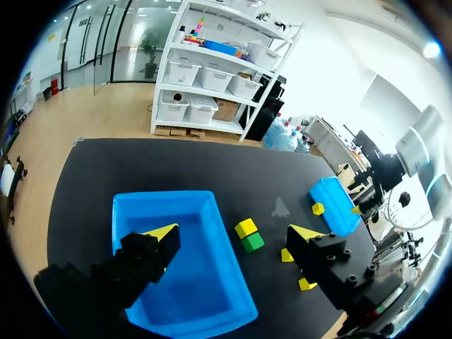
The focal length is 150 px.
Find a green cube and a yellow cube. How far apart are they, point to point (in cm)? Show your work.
Green cube: at (253, 241), depth ≈ 26.6 cm
Yellow cube: at (245, 227), depth ≈ 27.9 cm
Offset across the image ≈ 3.0 cm
Depth offset = 27.9 - 26.6 = 1.3 cm
Straight-line distance = √(offset across the image² + depth offset²) = √(3.0² + 1.3²) = 3.3 cm
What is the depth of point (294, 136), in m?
1.707
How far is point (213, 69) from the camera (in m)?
1.131
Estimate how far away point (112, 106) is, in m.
1.406
